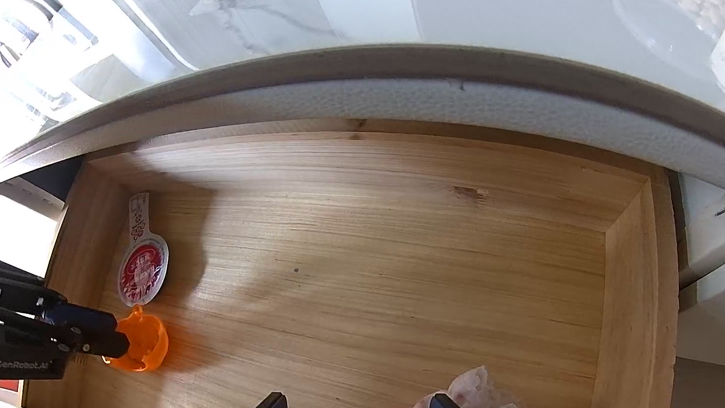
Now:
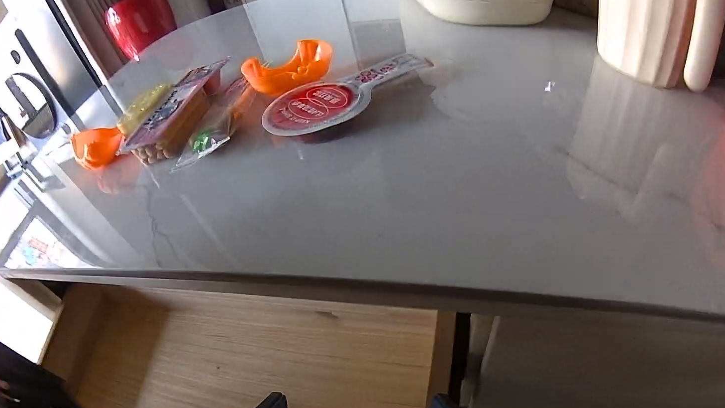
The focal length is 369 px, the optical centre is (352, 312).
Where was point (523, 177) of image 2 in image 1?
out of view
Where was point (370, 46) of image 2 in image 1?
out of view
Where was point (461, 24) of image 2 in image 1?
out of view
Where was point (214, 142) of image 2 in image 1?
out of view
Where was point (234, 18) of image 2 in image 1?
out of view
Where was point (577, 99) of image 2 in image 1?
out of view
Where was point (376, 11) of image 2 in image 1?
out of view
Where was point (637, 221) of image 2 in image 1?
out of view
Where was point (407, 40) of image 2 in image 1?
out of view
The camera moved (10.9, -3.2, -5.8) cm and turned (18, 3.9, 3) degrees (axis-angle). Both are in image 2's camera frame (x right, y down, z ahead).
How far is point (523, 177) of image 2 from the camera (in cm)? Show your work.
In image 1: out of view, so can't triangulate
Depth ≈ 13.5 cm
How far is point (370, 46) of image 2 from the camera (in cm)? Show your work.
In image 1: out of view, so can't triangulate
Depth ≈ 22.0 cm
